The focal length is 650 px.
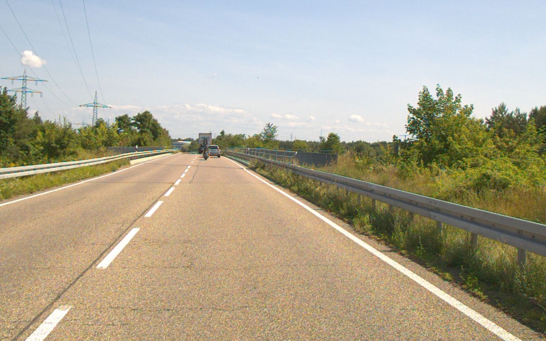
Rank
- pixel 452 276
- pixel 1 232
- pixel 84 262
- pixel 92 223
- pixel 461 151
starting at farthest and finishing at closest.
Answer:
pixel 461 151 → pixel 92 223 → pixel 1 232 → pixel 84 262 → pixel 452 276

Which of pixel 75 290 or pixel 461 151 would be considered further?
pixel 461 151

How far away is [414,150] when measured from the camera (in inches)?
1127

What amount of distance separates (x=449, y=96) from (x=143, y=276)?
24.8 m

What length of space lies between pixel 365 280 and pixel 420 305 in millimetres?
1215

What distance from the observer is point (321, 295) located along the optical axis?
6935mm

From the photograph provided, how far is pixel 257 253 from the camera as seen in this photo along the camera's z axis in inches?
379

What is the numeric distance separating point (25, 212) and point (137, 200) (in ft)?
13.4

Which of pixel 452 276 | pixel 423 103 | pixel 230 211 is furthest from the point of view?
pixel 423 103

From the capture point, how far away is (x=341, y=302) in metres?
6.61

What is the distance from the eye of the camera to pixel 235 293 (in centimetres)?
693

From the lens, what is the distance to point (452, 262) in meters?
8.36

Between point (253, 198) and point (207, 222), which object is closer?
point (207, 222)

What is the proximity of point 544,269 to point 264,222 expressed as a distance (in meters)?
7.30

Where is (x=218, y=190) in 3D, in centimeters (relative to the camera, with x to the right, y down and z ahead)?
(-193, 67, 2306)

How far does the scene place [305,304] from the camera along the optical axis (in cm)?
647

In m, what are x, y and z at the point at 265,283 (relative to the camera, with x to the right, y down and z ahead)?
(-0.08, 1.21, 7.44)

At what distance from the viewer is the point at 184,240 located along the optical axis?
1086 cm

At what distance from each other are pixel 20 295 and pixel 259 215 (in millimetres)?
8593

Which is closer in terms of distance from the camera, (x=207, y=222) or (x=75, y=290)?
(x=75, y=290)

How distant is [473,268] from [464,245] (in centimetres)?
94

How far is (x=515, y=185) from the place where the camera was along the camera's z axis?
16.7 metres

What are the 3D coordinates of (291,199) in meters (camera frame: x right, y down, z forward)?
(0.54, 0.81, 19.00)
